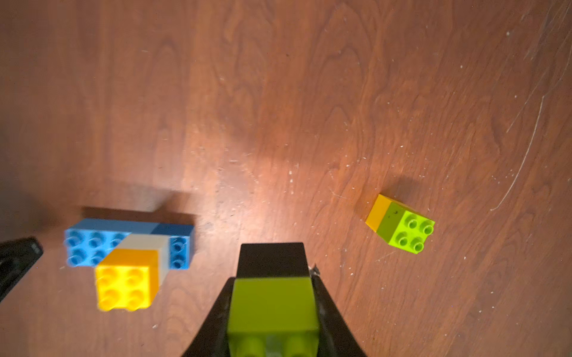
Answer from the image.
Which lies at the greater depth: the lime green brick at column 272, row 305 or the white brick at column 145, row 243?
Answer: the white brick
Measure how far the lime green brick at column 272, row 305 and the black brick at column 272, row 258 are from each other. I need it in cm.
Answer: 2 cm
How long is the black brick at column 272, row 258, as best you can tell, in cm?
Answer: 3 cm
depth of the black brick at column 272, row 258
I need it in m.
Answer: 0.09 m
